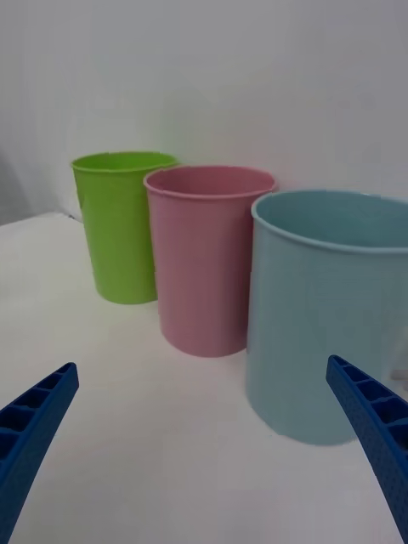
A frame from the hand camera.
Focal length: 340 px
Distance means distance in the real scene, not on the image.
The spot at pixel (202, 164) and the spot at pixel (246, 252) sit about 8 inches from each other.
Of the spot at pixel (202, 164) and the spot at pixel (395, 232), the one farther from the camera is the spot at pixel (202, 164).
Looking through the camera, the spot at pixel (216, 471) is about 12 inches away.
Seen from the camera, the spot at pixel (246, 252) lies at a depth of 15 inches.
The estimated depth of the spot at pixel (266, 342) from the camera is 13 inches.
Going straight from the spot at pixel (266, 342) to the spot at pixel (395, 232) covers 7 inches.
From the camera's viewpoint, the farther of the spot at pixel (231, 298) and the spot at pixel (19, 70) is the spot at pixel (19, 70).
The spot at pixel (231, 298) and the spot at pixel (216, 471) are 7 inches apart.
